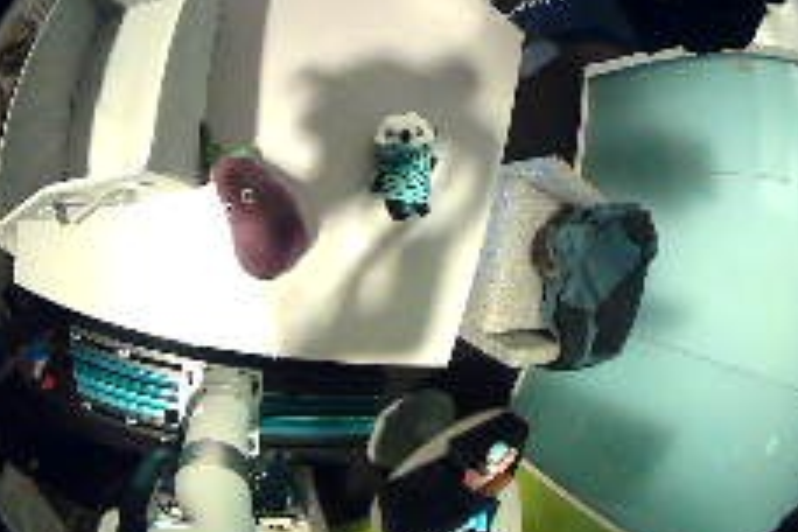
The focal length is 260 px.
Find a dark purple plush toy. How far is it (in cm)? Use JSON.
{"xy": [264, 215], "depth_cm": 24.0}
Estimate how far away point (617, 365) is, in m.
1.45
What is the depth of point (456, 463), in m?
0.88
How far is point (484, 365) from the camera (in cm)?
173.6
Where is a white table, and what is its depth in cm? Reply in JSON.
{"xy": [393, 288], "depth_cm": 41.7}
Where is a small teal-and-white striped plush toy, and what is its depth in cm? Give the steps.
Location: (407, 162)
Edge pixels: (402, 219), (410, 114)
Size in pixels = √((410 - 402)² + (219 - 114)²) = 105 px
Physical size ≈ 14.4 cm
Distance from the camera = focal length · physical size / size in pixels = 260 · 14.4 / 105 = 35.7 cm
